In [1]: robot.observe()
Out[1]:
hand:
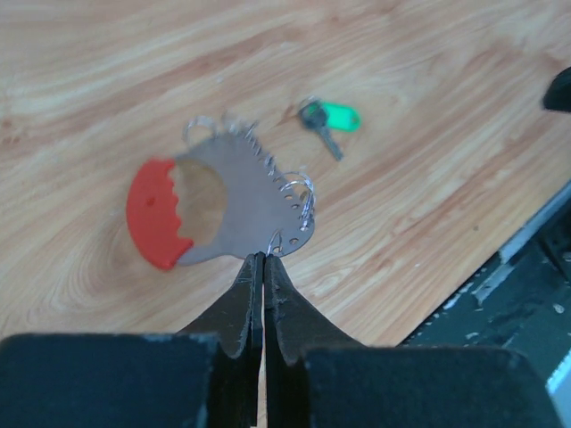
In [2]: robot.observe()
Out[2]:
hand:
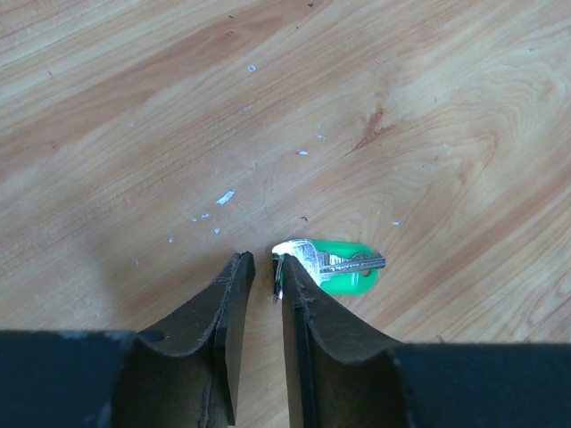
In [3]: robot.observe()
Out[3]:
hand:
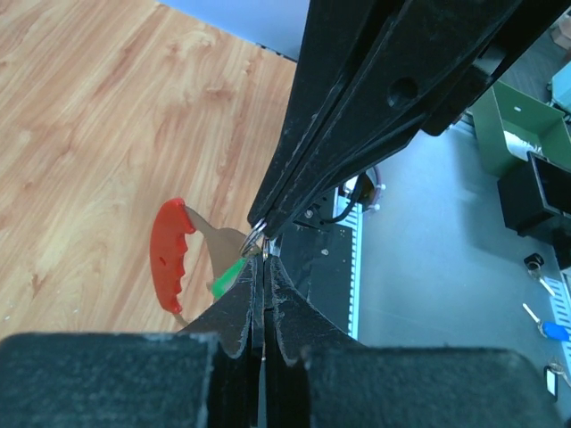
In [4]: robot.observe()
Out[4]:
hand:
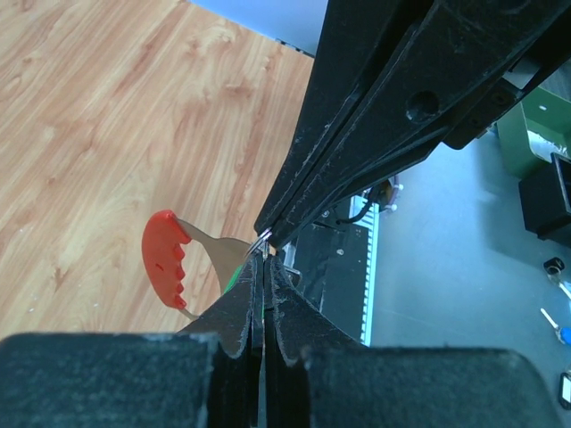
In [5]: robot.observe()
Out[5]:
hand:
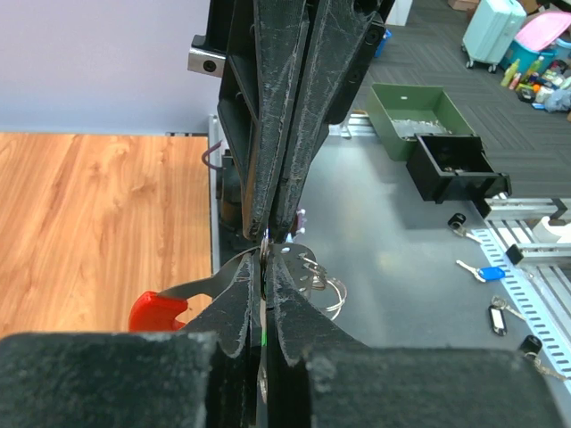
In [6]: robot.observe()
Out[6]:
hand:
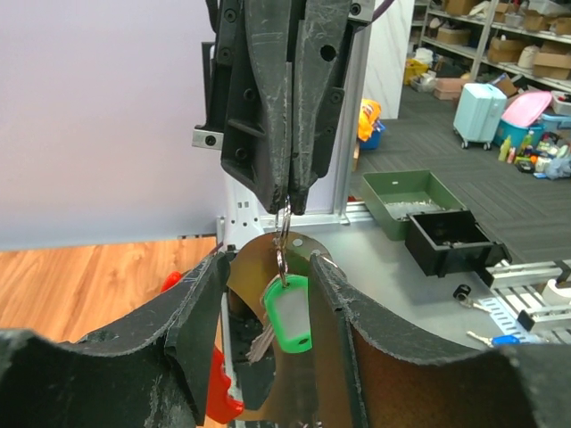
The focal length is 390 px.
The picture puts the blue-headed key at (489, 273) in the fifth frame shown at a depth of 25.3 inches.
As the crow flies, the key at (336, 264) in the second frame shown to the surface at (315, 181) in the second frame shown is 1.4 inches.
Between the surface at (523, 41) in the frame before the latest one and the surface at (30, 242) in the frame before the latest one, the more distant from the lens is the surface at (523, 41) in the frame before the latest one.
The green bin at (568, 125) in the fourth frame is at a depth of 32.7 inches.
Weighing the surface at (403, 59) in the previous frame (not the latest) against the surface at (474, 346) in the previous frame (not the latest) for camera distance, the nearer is the surface at (474, 346) in the previous frame (not the latest).
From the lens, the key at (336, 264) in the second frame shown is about 6.4 inches away.
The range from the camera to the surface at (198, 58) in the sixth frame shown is 28.2 inches.
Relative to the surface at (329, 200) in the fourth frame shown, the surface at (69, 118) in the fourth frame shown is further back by 11.9 inches.
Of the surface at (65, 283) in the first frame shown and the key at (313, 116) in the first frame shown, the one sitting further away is the key at (313, 116) in the first frame shown.
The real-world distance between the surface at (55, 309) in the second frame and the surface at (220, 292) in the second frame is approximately 2.7 inches.
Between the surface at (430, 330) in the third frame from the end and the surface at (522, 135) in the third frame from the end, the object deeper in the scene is the surface at (522, 135) in the third frame from the end.
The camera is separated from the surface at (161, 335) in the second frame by 2.9 inches.
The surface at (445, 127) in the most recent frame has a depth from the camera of 158.0 inches.
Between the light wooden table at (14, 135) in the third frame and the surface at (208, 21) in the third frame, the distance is 16.5 inches.
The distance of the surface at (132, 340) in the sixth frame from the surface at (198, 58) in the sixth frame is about 28.8 inches.
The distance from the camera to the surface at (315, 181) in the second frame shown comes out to 6.5 inches.
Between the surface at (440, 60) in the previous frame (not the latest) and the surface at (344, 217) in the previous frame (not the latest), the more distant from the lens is the surface at (440, 60) in the previous frame (not the latest).
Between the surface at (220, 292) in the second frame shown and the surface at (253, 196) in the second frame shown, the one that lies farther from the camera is the surface at (253, 196) in the second frame shown.
